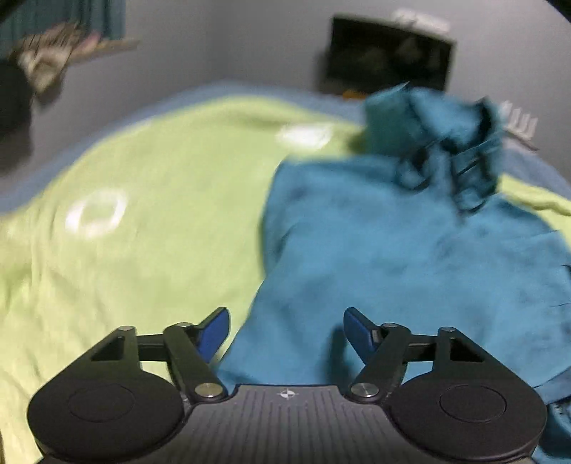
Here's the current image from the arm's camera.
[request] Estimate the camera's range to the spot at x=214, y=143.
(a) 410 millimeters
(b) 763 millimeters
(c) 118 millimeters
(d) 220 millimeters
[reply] a
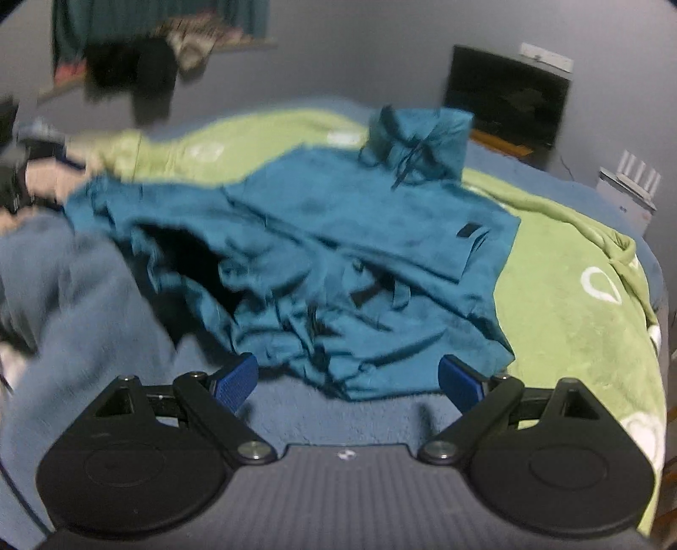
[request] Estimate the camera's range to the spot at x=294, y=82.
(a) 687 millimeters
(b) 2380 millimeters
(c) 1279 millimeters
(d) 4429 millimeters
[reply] b
